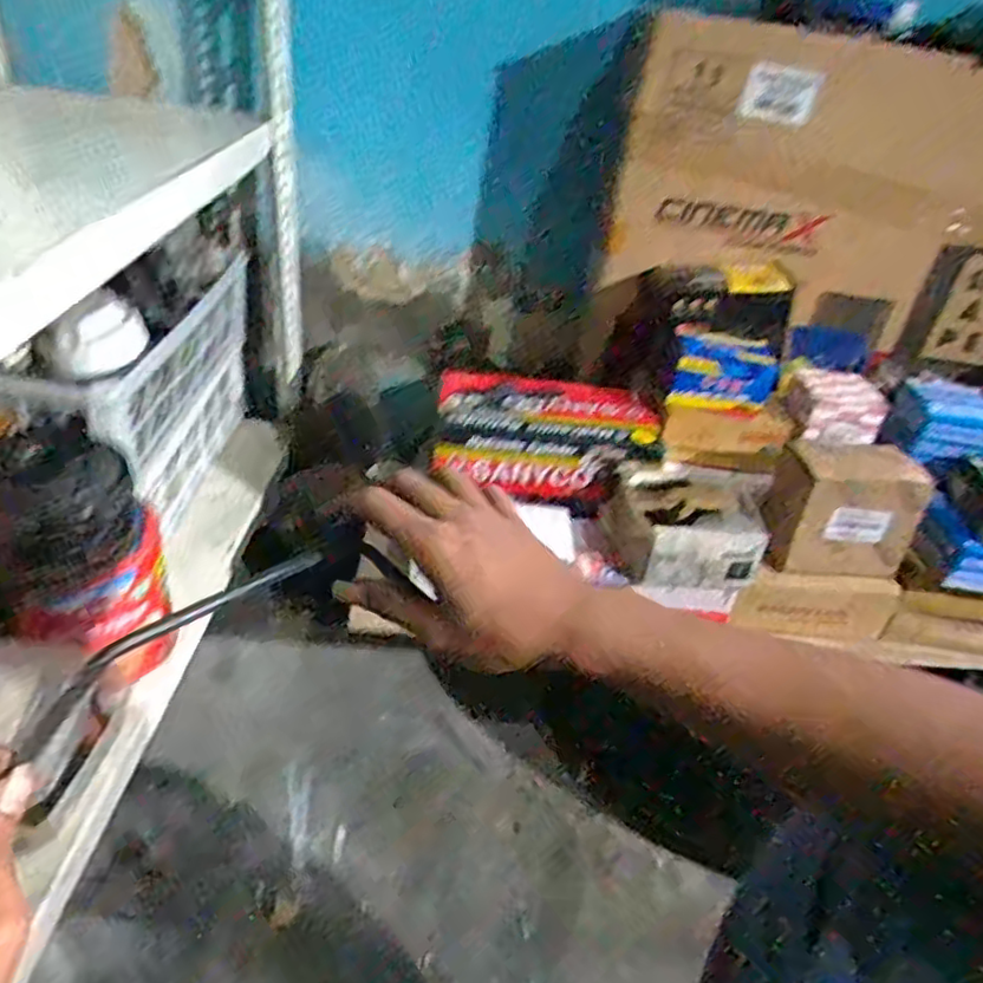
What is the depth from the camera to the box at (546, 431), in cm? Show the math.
Edges: (437, 426), (661, 457)
Real span across the line of sight ≈ 27.3 cm
Apparent span = √((661 - 437)² + (457 - 426)²) = 226 px
Focal length ≈ 740 px
Distance from the camera = focal length × real span / apparent span = 740 × 27.3 / 226 = 89.4 cm
